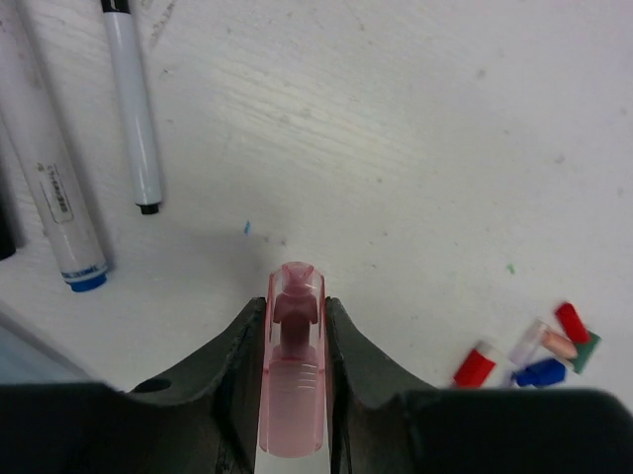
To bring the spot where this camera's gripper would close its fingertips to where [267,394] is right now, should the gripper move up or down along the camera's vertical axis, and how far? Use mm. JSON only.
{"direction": "down", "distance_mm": 36}

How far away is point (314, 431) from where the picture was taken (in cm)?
15.7

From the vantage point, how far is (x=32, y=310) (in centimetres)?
15.6

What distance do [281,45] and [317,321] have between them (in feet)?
0.362

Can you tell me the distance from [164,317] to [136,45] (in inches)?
4.37

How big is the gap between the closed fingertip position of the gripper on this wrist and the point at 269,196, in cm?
5.2

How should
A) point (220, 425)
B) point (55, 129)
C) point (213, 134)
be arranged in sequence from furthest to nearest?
point (213, 134) > point (55, 129) > point (220, 425)

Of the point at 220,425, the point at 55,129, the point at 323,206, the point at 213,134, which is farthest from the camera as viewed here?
the point at 323,206

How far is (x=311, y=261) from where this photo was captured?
7.40 inches

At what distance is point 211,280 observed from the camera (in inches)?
6.90

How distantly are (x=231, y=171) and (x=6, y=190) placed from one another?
0.269ft

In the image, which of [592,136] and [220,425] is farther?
[592,136]

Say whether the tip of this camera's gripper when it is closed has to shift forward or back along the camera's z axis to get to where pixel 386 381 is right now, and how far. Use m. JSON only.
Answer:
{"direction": "back", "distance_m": 0.076}

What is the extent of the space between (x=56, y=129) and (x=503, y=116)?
199mm

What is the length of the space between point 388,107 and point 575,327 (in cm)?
19.9

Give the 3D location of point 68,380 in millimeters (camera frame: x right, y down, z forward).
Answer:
(-112, 62, 169)

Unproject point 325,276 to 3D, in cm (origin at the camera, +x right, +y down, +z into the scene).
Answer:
(0.2, 1.8, 19.3)

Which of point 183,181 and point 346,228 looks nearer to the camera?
point 183,181

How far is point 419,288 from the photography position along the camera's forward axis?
21.3 cm

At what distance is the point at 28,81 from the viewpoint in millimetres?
124

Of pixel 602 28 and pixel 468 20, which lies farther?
pixel 602 28

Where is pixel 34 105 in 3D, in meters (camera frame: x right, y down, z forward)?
(-0.096, -0.045, 0.127)

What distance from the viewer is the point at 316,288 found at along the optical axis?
0.143 metres

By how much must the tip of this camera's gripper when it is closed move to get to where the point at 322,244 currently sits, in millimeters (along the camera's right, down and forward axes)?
(8, -22, 39)

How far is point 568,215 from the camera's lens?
232 millimetres

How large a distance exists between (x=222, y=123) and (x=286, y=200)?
43 millimetres

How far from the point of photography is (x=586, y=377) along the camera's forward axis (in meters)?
0.288
